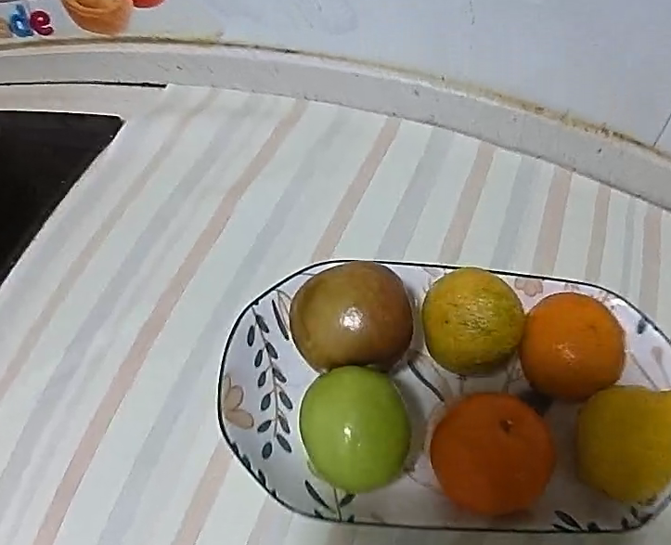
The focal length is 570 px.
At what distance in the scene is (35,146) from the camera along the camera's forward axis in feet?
1.57

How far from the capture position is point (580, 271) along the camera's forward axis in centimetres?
38.0

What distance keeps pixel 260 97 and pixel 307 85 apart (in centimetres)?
4.7

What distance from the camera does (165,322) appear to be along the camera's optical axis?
1.176 ft

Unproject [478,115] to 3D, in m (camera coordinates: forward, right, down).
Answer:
(0.442, 0.112, -0.131)

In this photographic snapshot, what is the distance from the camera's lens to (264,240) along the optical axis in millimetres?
396

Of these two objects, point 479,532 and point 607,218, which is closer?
point 479,532

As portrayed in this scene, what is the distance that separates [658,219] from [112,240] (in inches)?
16.69

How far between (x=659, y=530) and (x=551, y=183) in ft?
0.90

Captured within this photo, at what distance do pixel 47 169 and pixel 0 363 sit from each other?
0.628ft

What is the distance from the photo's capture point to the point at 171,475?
29.7cm

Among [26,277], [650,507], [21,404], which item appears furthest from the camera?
[26,277]

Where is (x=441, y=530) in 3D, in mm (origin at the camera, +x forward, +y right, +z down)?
(252, 52, 123)

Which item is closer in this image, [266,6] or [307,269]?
[307,269]

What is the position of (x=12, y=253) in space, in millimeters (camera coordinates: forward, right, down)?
(402, -252, -30)

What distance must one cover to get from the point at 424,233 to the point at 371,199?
0.05 meters

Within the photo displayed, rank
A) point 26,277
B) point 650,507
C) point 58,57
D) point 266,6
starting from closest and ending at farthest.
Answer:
point 650,507
point 26,277
point 266,6
point 58,57

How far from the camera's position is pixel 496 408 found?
26.1 cm

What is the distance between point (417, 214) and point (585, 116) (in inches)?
6.37

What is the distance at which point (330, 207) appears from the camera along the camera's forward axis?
0.41m

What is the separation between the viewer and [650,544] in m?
0.27

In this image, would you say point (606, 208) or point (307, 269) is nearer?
point (307, 269)

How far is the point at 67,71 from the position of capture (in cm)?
54.2
